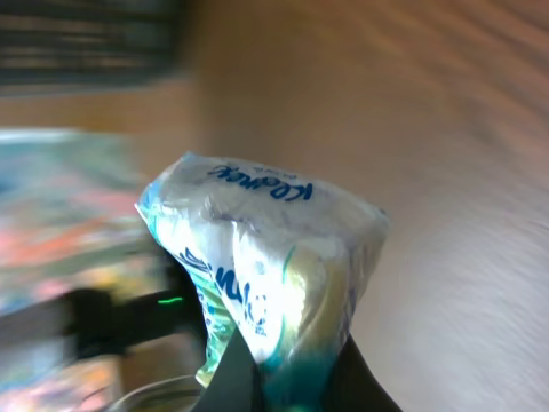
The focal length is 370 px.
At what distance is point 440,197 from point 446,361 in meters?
0.083

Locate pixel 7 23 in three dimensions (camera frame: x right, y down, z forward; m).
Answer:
(-0.246, -0.168, 0.341)

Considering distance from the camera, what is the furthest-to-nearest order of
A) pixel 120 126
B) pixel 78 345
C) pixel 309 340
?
pixel 120 126, pixel 78 345, pixel 309 340

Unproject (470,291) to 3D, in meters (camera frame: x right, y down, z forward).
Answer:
(0.090, 0.039, 0.169)

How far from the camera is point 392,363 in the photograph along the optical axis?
21.4 centimetres

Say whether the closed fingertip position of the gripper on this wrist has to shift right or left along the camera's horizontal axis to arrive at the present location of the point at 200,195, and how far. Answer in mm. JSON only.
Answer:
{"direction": "left", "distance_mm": 18}

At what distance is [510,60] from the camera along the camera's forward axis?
142mm

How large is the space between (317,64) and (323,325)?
200 mm

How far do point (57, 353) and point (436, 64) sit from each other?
465mm

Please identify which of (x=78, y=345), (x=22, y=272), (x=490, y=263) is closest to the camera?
(x=490, y=263)

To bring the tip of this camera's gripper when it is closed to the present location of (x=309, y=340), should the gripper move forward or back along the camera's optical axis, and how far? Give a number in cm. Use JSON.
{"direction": "back", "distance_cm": 3.2}

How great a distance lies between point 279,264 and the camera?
6.8 centimetres

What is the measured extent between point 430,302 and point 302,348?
14.8 centimetres

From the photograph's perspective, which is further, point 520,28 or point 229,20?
point 229,20

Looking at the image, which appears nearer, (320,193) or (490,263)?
(320,193)

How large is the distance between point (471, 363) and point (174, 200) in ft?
0.533

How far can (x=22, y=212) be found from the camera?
958mm

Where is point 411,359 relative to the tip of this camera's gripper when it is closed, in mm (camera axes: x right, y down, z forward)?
(75, 51, 109)

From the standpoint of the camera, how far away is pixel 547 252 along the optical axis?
0.464 ft

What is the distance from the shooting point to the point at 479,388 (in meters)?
0.172

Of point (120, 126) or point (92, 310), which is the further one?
point (120, 126)

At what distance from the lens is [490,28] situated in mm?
146

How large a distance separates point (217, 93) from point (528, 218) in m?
0.273

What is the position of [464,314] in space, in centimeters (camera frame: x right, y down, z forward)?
(9.0, 5.1, 17.3)

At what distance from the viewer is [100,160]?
0.936 metres

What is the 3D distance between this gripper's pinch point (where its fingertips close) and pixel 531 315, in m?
0.118

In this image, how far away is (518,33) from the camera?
0.138m
